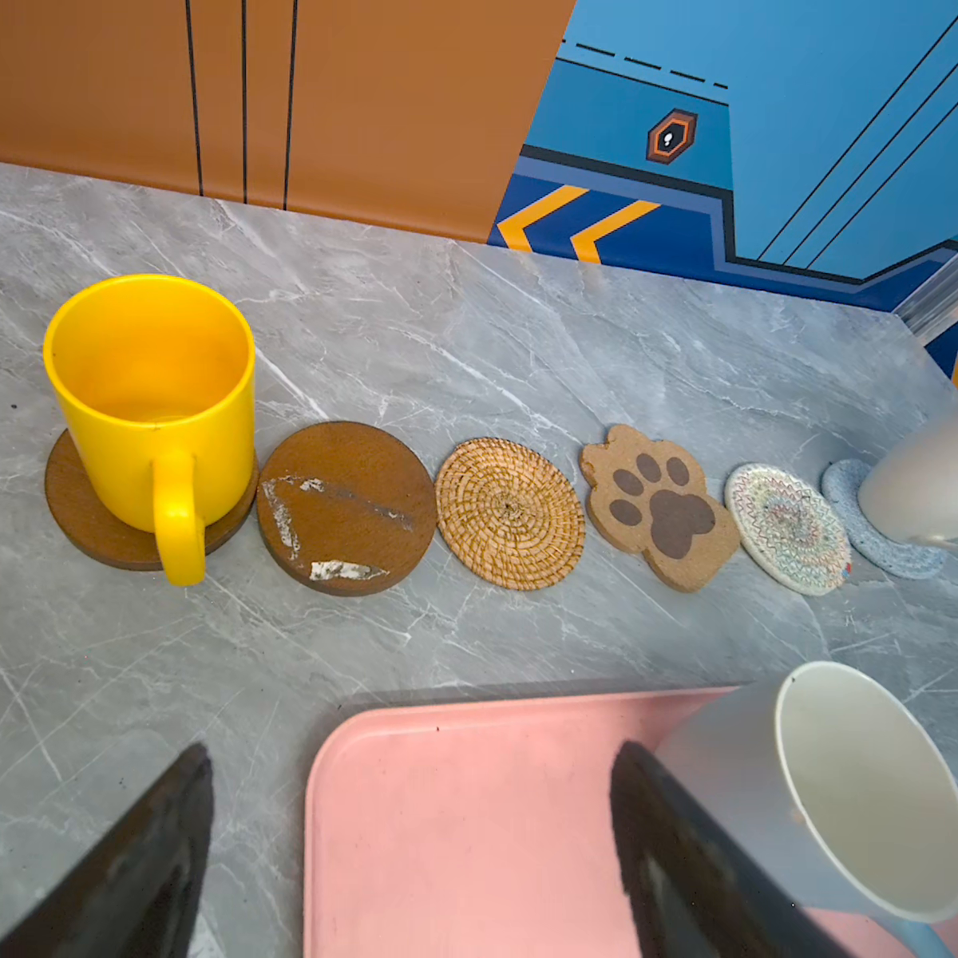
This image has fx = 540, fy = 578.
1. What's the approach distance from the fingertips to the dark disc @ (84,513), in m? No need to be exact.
0.18m.
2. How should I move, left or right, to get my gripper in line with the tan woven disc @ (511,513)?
Should be right.
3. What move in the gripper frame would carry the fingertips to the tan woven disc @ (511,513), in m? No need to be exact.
It's 0.07m right, 0.10m down and 0.24m forward.
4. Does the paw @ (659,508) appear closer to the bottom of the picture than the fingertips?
No.
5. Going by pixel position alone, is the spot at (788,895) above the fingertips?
No.
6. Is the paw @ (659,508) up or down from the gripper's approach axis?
Shift down.
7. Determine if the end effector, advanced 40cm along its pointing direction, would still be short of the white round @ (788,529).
no
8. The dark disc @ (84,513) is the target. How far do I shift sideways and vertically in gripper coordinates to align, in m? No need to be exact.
You'd move 0.17m left and 0.06m down.
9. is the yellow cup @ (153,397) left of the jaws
yes
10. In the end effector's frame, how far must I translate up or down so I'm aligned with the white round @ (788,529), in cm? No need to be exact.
It's 14cm down in the gripper's frame.
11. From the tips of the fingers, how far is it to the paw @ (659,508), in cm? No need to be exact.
35cm away.
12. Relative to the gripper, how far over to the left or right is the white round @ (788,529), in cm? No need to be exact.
That's 29cm right.
